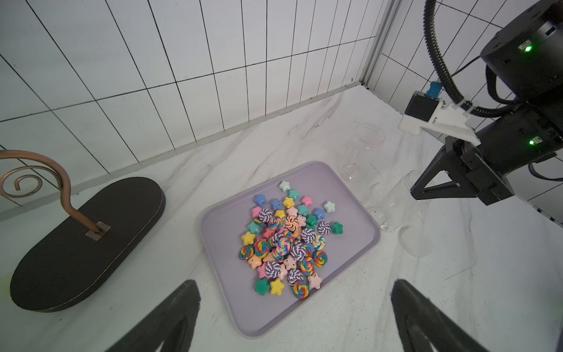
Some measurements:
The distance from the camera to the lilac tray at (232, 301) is 0.299 m.
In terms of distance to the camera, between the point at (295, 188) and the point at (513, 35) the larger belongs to the point at (295, 188).
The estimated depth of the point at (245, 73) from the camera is 0.469 m.
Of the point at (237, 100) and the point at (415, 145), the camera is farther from the point at (415, 145).
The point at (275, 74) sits 0.524 m from the camera.
